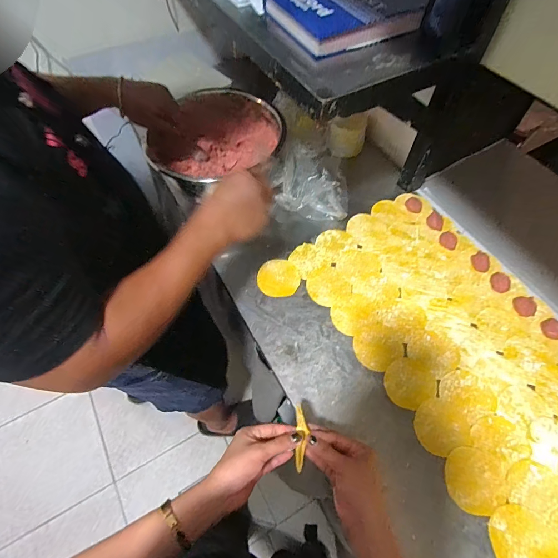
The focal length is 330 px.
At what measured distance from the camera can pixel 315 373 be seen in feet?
1.802

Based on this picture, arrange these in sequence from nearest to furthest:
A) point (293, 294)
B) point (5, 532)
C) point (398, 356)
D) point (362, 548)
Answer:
point (362, 548) < point (398, 356) < point (293, 294) < point (5, 532)

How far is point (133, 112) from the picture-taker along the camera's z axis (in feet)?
2.013

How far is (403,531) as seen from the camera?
44.4 cm

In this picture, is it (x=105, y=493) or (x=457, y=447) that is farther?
(x=105, y=493)

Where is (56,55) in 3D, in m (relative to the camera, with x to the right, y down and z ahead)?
(-0.428, -0.429, 0.636)

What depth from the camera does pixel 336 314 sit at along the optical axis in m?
0.604

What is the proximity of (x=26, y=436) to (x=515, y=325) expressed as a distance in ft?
5.259

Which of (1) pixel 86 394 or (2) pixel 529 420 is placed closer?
(2) pixel 529 420

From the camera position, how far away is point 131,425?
1.253 m

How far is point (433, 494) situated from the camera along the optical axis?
46.6 cm

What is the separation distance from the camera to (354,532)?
1.193ft

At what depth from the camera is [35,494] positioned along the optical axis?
1172 mm

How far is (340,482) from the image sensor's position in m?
0.392

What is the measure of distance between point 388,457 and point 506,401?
213 millimetres

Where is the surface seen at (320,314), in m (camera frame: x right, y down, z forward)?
(0.077, 0.064, 0.604)

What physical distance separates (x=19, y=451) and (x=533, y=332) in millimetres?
1630

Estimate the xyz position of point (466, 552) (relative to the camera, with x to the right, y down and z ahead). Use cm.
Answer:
(24.3, 35.4, 43.0)

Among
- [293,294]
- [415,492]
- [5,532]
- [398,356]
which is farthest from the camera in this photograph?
[5,532]

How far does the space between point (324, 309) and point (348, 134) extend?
437mm

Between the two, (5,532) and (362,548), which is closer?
(362,548)

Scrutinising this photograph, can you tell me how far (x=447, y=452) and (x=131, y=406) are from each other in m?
1.162

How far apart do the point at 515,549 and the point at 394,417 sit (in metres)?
0.206
